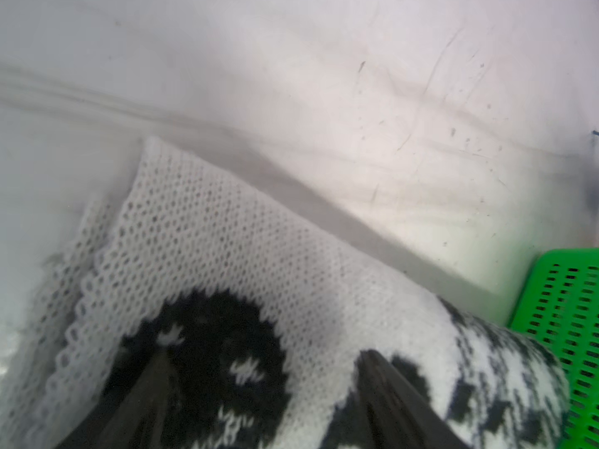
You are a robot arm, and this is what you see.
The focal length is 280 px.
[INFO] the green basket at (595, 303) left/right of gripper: Right
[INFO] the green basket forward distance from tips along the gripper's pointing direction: 9.7 cm
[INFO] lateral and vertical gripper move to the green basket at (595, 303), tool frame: Right 25.0 cm and down 7.0 cm
